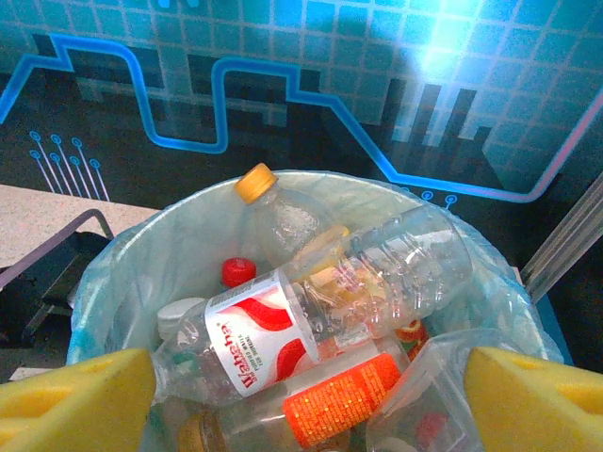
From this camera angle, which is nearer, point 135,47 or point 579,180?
point 135,47

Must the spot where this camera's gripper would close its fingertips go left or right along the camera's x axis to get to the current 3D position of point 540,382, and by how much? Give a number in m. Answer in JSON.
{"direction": "right", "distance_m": 0.044}

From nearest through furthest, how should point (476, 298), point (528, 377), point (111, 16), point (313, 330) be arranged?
point (528, 377) → point (313, 330) → point (476, 298) → point (111, 16)

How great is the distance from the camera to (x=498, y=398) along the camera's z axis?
0.258 ft

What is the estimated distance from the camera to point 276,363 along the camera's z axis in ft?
0.681

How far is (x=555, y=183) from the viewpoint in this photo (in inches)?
20.40

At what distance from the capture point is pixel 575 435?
58 mm

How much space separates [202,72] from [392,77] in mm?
248

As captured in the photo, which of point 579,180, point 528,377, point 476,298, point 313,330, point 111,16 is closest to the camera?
point 528,377

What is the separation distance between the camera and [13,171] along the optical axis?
2.216 ft

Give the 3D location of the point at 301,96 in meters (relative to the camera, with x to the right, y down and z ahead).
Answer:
(-0.002, -0.178, 0.490)

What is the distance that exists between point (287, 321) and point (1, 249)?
621mm

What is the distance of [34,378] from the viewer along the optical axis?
0.073 metres

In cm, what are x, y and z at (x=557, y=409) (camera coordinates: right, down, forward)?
(4.3, 3.0, 6.2)

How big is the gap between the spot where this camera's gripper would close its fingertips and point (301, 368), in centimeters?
13.1

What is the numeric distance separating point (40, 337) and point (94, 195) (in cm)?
45.2

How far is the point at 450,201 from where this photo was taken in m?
0.570

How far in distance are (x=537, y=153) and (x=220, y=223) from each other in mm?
436

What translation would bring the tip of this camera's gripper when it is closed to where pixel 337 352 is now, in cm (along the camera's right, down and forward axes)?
(2.0, 4.0, 13.1)

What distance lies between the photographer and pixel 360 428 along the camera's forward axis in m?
0.236

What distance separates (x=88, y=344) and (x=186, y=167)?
44.8 cm

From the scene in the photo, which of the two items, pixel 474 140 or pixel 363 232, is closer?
pixel 363 232

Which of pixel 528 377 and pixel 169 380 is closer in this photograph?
pixel 528 377

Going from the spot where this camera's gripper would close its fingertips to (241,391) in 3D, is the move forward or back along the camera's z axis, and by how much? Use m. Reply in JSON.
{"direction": "forward", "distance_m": 0.116}

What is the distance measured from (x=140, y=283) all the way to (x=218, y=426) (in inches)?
4.29

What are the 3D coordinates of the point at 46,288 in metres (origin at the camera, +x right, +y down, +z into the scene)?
(-0.203, 0.047, 0.290)

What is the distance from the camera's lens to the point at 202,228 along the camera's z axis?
298 mm
